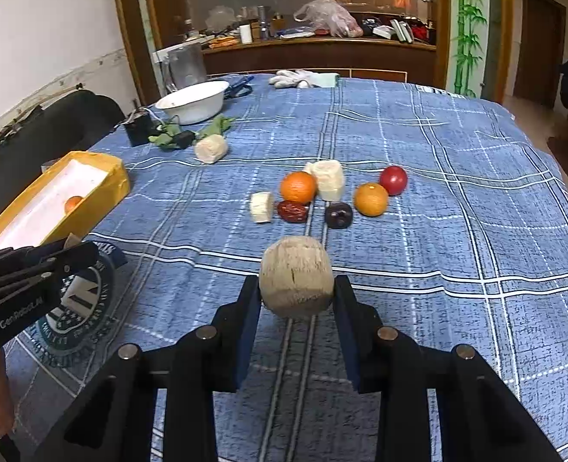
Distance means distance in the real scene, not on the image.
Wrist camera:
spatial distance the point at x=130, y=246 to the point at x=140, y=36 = 54 inches.
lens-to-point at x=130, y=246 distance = 9 inches.
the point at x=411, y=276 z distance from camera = 7 inches.
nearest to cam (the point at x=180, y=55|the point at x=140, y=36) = The point at x=180, y=55.
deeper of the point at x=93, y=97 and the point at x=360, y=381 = The point at x=93, y=97.
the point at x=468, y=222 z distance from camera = 8 inches.
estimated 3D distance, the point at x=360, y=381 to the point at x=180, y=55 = 24 inches.
